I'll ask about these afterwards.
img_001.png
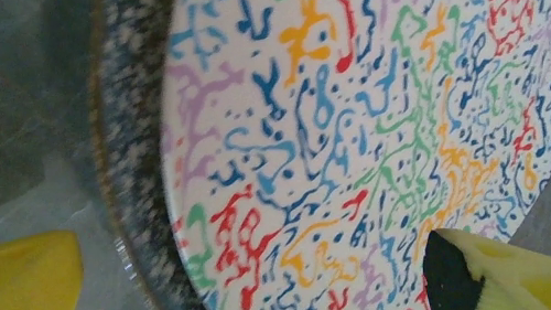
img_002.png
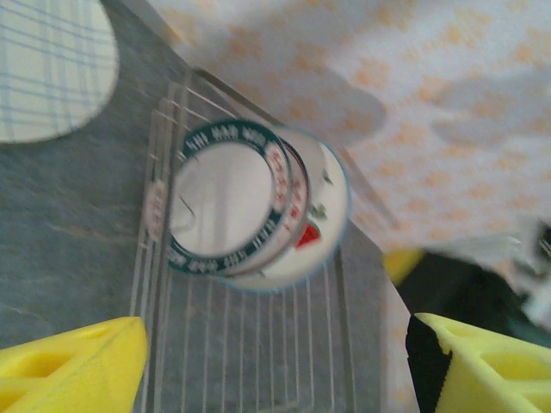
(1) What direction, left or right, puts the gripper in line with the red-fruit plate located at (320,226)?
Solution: The side of the gripper that the red-fruit plate located at (320,226) is on is the right.
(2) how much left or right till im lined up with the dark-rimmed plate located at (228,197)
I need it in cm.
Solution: The side-to-side move that centers the gripper on the dark-rimmed plate located at (228,197) is 5.1 cm left.
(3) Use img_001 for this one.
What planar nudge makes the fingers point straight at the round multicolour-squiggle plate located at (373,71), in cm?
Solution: Aligning the claw with the round multicolour-squiggle plate located at (373,71) in the end effector's frame takes 3.9 cm right and 1.7 cm up.
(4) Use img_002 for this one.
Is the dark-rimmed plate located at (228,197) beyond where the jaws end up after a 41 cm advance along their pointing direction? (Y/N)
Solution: N
